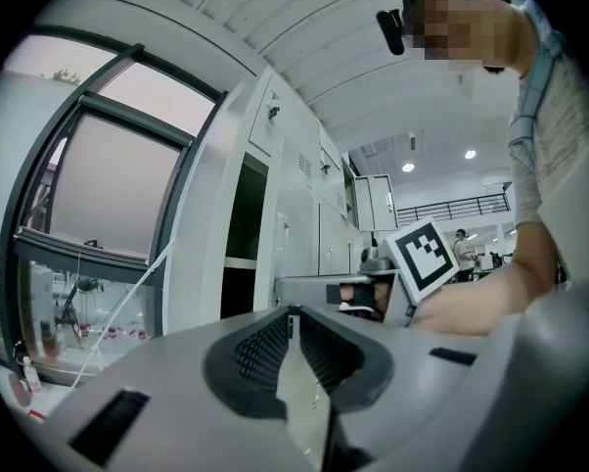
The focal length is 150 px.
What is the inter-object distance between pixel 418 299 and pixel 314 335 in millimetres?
93

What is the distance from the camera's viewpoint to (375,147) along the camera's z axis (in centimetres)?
360.0

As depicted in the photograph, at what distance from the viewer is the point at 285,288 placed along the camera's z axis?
0.160 metres

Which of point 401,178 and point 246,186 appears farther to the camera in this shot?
point 401,178

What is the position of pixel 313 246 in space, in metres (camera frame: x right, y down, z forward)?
(0.053, 0.029, 0.409)

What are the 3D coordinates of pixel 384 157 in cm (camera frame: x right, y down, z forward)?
(279.4, -246.8, 388.7)

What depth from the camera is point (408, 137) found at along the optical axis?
299.9 centimetres

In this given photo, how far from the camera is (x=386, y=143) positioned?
11.119 ft

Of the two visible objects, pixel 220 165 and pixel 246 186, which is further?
pixel 246 186

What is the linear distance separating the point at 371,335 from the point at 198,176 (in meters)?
0.522

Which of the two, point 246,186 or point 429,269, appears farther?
point 246,186

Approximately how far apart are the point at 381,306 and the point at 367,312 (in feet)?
0.050

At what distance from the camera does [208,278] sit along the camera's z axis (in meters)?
0.190

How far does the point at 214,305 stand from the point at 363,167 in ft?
16.428

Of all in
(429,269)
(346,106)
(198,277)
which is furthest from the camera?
(346,106)

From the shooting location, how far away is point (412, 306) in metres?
0.100

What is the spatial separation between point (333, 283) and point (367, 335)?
0.249 feet

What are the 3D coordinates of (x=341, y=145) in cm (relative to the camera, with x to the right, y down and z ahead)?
(55.2, -105.6, 152.1)

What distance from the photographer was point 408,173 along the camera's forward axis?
4193 millimetres

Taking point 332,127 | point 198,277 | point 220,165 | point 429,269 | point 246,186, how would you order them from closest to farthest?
point 429,269
point 198,277
point 220,165
point 246,186
point 332,127

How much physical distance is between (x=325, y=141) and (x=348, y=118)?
1.279m

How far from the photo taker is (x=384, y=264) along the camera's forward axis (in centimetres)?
13.1

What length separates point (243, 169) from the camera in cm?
31.3
